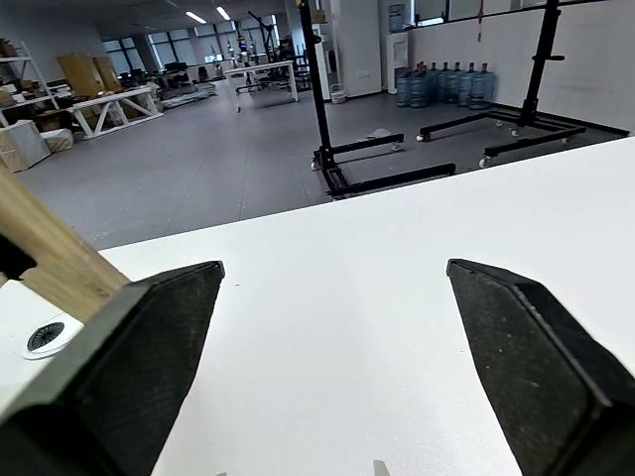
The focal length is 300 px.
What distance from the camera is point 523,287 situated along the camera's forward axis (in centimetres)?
6.6

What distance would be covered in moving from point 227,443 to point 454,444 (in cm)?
11.3

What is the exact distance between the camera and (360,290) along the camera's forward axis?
9.30 inches

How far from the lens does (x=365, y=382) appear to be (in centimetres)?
17.4

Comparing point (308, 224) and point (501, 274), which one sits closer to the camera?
point (501, 274)

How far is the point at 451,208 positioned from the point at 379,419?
232 mm

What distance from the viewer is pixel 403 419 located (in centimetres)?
15.5

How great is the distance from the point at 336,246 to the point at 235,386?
15.2 centimetres

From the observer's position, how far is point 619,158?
0.361 meters

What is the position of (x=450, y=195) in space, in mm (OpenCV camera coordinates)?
(138, -64, 340)

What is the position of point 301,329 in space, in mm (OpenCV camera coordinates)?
(-19, 54, 211)

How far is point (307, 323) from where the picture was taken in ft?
0.708

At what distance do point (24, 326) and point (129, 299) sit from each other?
0.300 m

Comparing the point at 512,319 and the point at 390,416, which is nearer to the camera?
the point at 512,319

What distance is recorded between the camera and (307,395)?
17.2cm

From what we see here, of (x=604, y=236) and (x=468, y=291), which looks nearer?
(x=468, y=291)

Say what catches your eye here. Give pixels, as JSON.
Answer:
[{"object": "leg", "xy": [50, 262]}]

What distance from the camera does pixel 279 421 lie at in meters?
0.162
